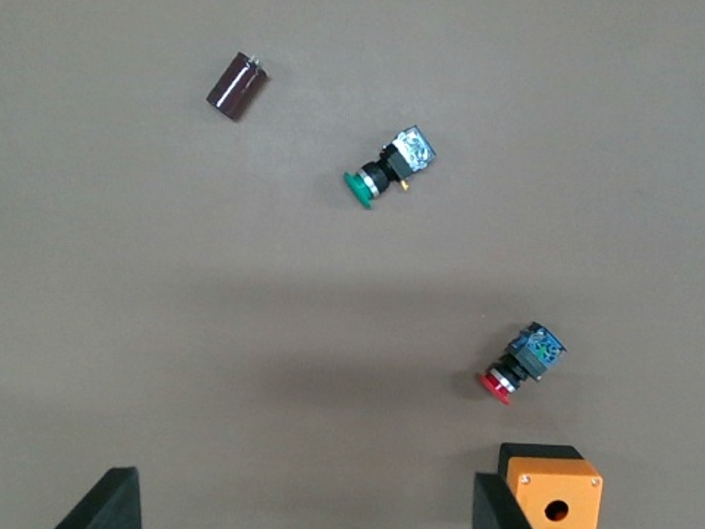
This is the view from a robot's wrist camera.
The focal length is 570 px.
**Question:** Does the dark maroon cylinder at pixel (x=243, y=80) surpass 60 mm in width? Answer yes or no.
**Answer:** no

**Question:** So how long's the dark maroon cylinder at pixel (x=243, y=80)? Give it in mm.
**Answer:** 53 mm

